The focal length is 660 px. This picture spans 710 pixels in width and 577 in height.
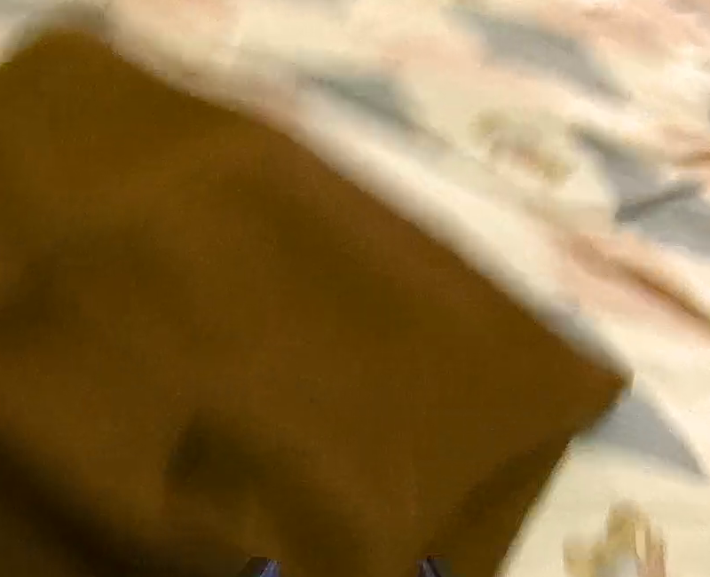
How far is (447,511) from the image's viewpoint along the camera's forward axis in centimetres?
25.6

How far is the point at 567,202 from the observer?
449 mm

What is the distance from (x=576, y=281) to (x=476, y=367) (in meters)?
0.118

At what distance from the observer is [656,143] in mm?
561

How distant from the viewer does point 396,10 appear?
634 mm

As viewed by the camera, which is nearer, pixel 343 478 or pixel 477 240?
pixel 343 478

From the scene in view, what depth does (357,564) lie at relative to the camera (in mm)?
226

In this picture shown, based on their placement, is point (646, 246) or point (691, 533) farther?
point (646, 246)

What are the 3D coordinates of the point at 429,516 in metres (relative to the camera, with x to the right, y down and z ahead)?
(0.030, 0.089, 0.251)

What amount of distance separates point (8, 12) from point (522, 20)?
20.51 inches

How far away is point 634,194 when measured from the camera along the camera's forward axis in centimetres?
48.2

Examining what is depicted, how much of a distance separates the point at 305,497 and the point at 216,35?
41.3 cm

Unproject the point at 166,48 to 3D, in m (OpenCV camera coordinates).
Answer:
(-0.143, -0.192, 0.485)

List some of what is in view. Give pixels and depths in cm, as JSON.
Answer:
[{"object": "quilt", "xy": [708, 194], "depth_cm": 53.1}]

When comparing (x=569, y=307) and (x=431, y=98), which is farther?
(x=431, y=98)

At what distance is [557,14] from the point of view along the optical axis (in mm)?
751

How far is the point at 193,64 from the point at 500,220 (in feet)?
0.832

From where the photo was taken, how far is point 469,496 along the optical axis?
0.264 metres
